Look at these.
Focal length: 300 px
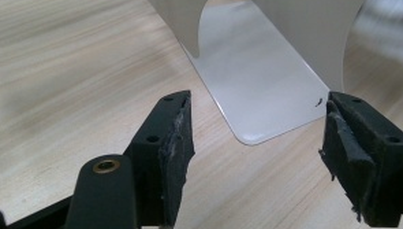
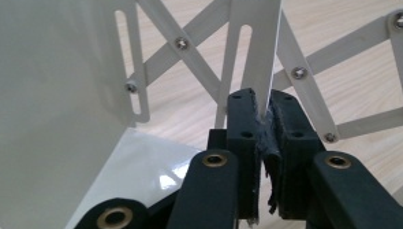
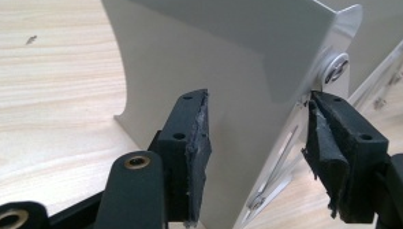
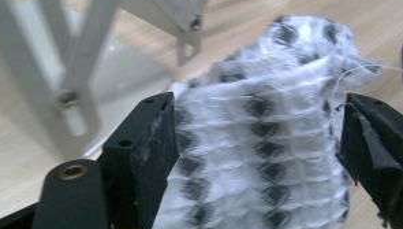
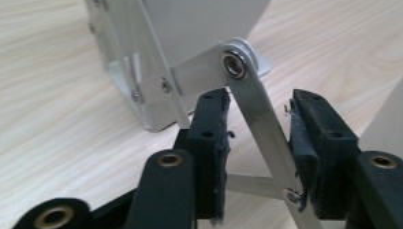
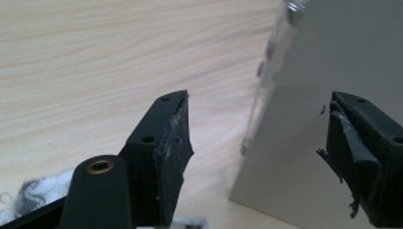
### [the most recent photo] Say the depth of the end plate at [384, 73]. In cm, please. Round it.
~12 cm

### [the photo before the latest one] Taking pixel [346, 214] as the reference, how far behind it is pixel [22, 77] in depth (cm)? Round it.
~19 cm

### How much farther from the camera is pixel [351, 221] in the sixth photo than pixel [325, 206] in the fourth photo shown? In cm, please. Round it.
7 cm

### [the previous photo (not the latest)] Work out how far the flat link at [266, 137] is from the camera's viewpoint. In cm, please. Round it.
~9 cm

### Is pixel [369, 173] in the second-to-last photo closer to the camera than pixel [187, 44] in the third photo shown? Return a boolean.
True

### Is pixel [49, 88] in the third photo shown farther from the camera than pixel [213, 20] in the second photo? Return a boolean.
True

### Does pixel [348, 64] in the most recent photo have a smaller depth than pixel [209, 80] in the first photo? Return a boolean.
True

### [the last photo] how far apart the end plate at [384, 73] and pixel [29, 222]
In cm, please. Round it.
~13 cm

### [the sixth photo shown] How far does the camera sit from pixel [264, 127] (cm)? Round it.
~17 cm

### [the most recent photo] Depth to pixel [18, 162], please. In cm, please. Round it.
~22 cm

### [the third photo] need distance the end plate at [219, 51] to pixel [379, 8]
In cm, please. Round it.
~12 cm

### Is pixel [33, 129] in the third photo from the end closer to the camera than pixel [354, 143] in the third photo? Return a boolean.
False

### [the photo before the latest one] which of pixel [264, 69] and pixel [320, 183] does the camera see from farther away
Pixel [264, 69]

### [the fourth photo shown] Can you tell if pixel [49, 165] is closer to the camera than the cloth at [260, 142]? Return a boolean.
False

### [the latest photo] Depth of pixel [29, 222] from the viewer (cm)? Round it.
~7 cm

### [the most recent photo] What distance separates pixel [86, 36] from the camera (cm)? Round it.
~31 cm

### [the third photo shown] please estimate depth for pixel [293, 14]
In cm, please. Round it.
~8 cm

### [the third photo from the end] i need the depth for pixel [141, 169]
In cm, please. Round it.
~7 cm

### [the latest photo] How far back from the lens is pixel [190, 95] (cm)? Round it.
~28 cm

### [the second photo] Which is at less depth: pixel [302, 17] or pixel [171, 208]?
Pixel [171, 208]

